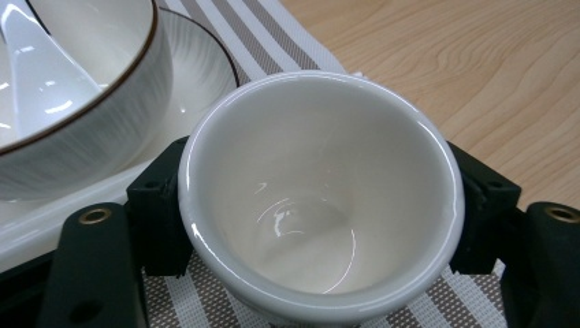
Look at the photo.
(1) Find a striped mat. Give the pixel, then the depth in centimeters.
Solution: <260, 41>, 22.2 centimeters
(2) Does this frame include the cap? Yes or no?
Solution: no
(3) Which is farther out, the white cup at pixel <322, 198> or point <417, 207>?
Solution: That would be the white cup at pixel <322, 198>.
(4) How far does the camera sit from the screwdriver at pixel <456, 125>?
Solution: I can't find the screwdriver in this picture.
